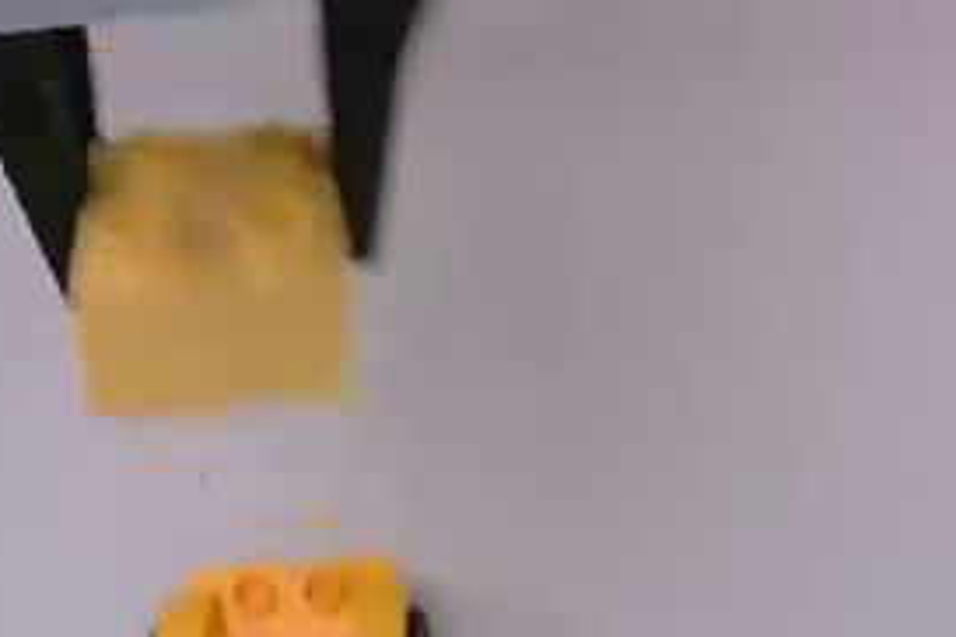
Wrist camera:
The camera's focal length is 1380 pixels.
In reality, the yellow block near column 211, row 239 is 3.3cm wide.
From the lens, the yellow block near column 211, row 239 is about 16.8cm away.
